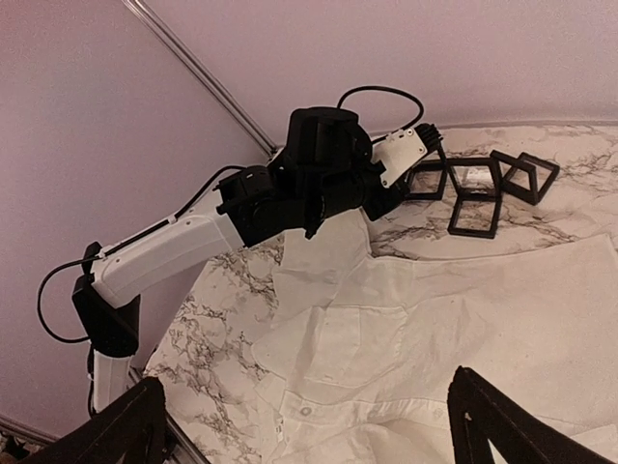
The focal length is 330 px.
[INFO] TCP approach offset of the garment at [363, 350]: 8 in
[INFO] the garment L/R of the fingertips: right
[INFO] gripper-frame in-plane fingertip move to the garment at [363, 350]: 3 in right, 8 in down
